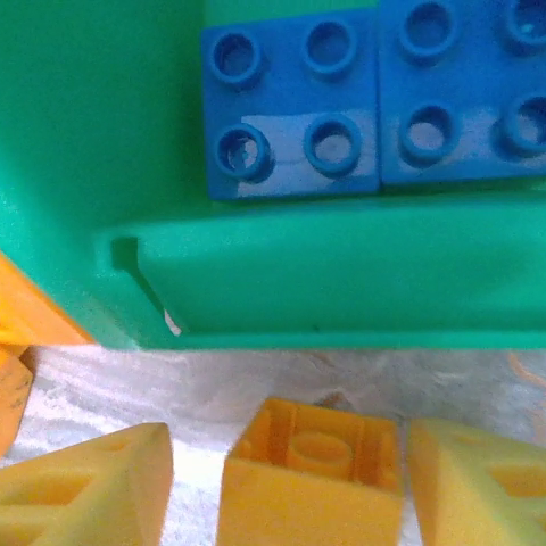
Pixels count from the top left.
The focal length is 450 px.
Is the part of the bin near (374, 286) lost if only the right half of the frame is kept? no
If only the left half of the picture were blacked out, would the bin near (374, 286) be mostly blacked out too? no
